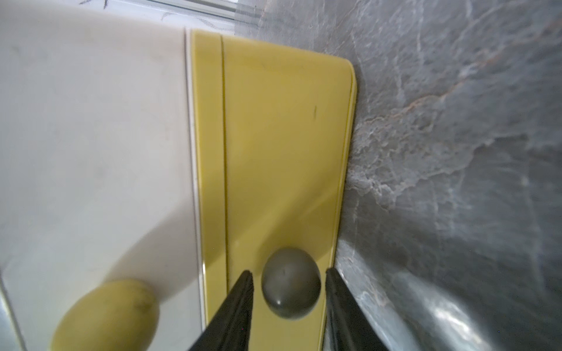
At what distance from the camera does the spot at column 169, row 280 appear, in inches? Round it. 3 inches
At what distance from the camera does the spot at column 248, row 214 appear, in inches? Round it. 3 inches
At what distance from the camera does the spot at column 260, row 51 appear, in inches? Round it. 3 inches
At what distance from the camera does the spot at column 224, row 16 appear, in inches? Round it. 20 inches
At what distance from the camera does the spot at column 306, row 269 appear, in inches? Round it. 3 inches
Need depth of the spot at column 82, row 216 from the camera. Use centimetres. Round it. 7 centimetres
